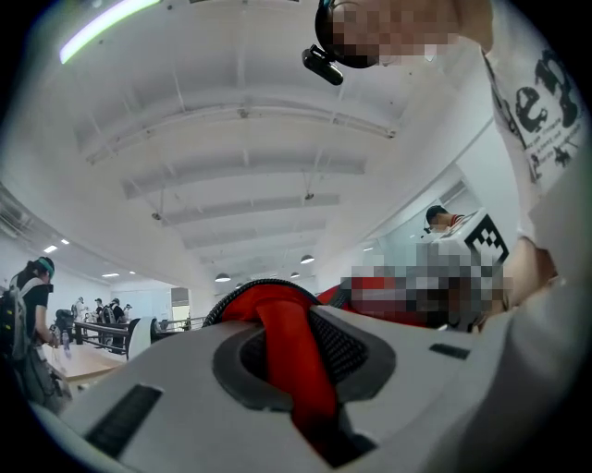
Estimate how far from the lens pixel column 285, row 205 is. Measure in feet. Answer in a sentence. The depth is 13.3 ft.
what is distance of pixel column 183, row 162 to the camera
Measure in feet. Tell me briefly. 6.7 ft from the camera.
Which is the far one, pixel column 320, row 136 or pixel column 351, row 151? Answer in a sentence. That would be pixel column 351, row 151.
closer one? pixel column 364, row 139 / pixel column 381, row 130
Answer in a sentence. That would be pixel column 381, row 130.
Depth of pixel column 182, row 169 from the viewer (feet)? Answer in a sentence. It's roughly 7.2 ft from the lens.
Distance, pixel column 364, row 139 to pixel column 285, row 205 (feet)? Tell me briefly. Just about 8.7 ft.
